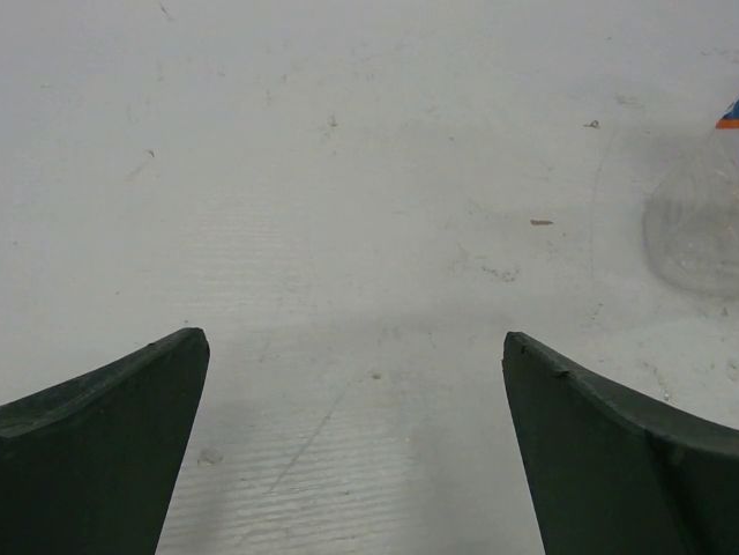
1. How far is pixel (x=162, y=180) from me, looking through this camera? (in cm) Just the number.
24.3
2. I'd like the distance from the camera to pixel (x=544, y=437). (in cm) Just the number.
11.4
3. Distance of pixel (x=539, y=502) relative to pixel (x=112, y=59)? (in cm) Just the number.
30.3
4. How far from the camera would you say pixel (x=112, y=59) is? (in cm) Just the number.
28.0
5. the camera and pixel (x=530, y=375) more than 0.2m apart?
No
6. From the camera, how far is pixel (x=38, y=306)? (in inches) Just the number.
8.0
